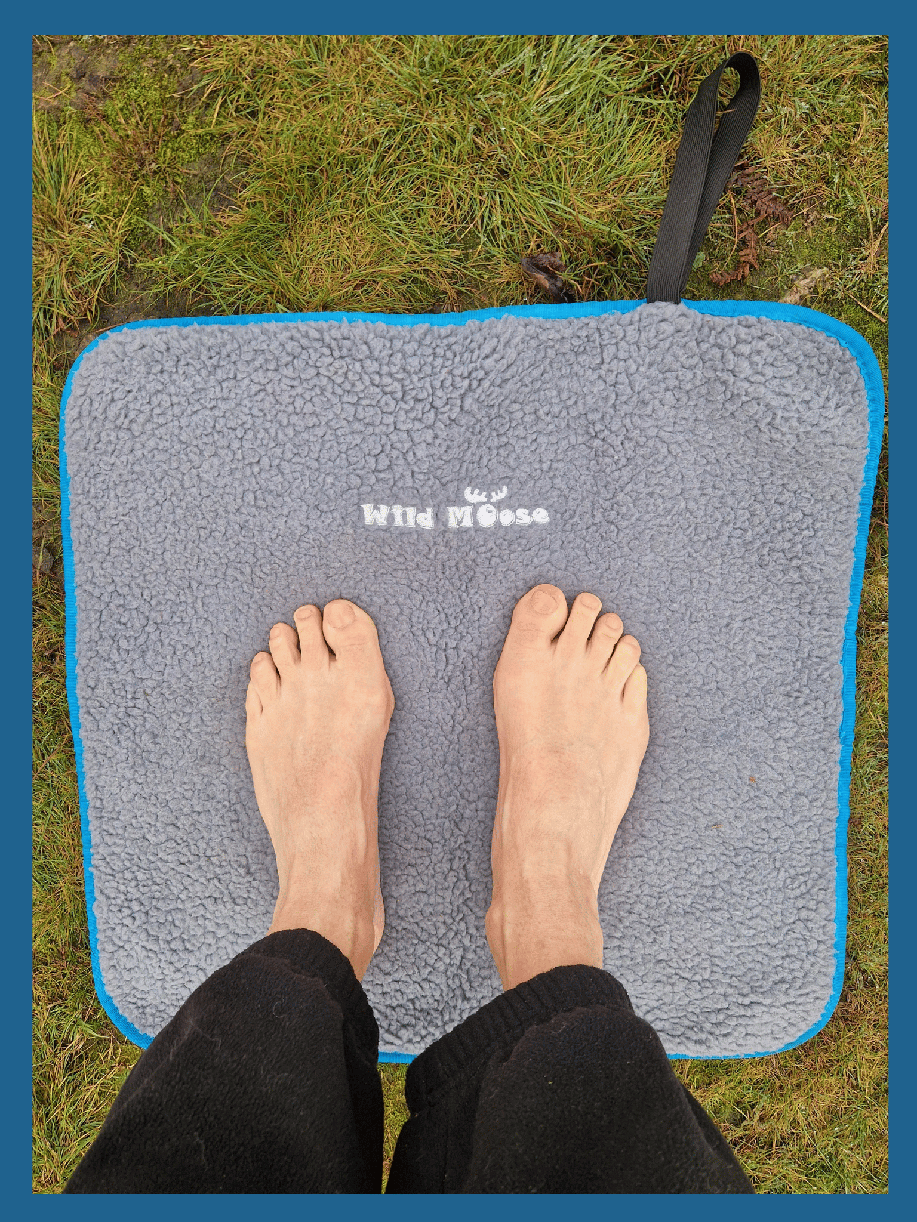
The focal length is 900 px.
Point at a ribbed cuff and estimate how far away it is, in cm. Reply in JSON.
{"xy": [507, 1025], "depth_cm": 48.5}
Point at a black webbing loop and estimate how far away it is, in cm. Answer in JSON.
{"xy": [701, 176], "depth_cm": 59.2}
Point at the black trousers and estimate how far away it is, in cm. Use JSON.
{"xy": [465, 1091], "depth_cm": 48.2}
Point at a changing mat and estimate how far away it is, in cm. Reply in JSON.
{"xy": [443, 570], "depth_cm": 62.0}
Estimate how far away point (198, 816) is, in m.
0.643
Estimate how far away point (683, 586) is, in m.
0.621
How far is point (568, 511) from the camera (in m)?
0.614
